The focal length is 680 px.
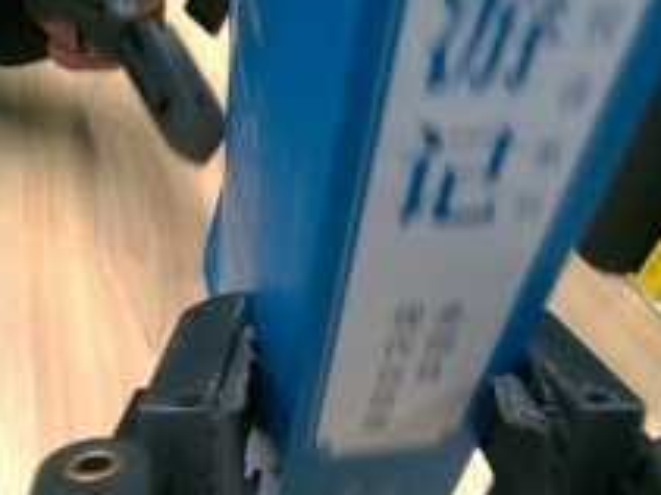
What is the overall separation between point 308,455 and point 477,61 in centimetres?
5.0

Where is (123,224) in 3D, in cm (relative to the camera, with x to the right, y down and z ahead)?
(-8.9, -1.0, 29.3)

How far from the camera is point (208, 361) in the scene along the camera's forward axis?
3.11 inches

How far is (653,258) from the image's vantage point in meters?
0.317

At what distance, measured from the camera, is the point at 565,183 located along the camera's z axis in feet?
0.217

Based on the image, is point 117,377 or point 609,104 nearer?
point 609,104

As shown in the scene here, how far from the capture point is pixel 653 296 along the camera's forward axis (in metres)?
0.319

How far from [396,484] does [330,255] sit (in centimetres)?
4.1

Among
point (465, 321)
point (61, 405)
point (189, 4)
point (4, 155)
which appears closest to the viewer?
point (465, 321)

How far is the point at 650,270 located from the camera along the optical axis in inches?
12.60

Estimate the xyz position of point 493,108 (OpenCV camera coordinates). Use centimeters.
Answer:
(1.4, -1.2, 5.9)

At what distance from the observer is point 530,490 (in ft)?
0.254

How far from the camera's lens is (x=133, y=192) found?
0.311 m

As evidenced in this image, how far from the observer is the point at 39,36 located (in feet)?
0.955

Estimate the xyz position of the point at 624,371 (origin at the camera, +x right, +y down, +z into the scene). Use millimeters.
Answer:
(122, 52, 282)

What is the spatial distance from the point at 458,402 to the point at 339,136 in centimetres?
4.1

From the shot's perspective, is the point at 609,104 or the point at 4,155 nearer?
the point at 609,104

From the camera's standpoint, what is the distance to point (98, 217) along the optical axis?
0.293 m

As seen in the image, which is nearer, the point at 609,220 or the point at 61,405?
the point at 61,405

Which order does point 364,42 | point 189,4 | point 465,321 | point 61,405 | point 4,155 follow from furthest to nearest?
1. point 4,155
2. point 189,4
3. point 61,405
4. point 465,321
5. point 364,42

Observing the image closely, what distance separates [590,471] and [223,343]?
1.74 inches

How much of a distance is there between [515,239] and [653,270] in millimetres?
281

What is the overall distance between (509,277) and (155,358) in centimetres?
19.1
